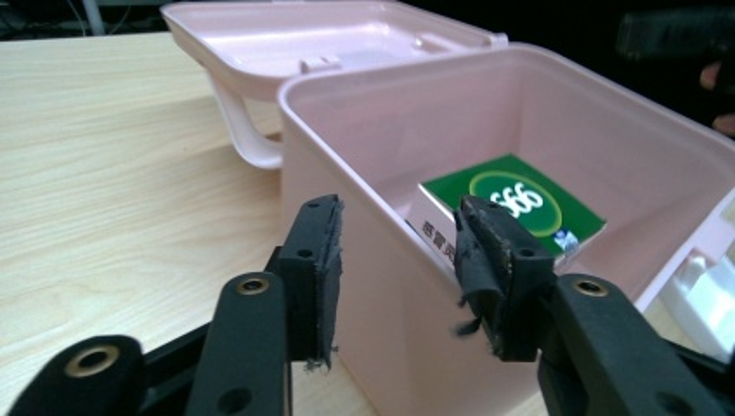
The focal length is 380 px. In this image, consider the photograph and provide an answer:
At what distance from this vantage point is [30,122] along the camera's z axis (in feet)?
1.014

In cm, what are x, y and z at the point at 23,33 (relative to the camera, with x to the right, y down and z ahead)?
(-139.1, -70.5, 151.4)

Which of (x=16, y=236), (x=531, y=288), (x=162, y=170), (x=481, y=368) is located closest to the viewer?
(x=531, y=288)

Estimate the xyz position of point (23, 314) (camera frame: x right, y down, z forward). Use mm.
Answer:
(-184, 57, 200)

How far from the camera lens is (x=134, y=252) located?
0.786ft

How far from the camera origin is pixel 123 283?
223 millimetres

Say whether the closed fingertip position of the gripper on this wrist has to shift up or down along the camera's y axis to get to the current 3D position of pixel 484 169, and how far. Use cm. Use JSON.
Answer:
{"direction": "up", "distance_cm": 3.2}

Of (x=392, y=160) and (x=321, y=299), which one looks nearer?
(x=321, y=299)

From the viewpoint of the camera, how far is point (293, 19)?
0.334 m

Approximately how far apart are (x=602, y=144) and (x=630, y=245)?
0.240 ft

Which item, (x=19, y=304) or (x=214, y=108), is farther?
(x=214, y=108)

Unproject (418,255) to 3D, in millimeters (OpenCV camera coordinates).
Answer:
(16, 15, 117)

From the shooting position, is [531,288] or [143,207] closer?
[531,288]

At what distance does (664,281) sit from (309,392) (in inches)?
6.52

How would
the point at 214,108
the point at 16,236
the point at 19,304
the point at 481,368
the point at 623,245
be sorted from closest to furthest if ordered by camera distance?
1. the point at 481,368
2. the point at 19,304
3. the point at 16,236
4. the point at 623,245
5. the point at 214,108

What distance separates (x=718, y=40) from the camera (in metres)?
0.254

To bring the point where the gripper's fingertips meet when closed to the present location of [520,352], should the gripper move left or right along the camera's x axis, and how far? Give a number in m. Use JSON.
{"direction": "right", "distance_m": 0.023}

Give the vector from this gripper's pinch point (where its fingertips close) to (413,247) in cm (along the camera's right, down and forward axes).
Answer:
(0.5, 0.5, 0.4)

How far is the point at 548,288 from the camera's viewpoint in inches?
2.96

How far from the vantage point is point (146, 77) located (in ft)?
1.283

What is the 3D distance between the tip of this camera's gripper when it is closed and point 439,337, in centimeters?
4.2

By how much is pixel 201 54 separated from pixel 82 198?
0.449 feet

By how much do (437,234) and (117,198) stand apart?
22.7 cm

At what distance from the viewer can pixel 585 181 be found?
10.86 inches

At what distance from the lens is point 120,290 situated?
0.220 meters

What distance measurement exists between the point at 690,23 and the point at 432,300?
277 mm

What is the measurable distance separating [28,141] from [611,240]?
450 mm
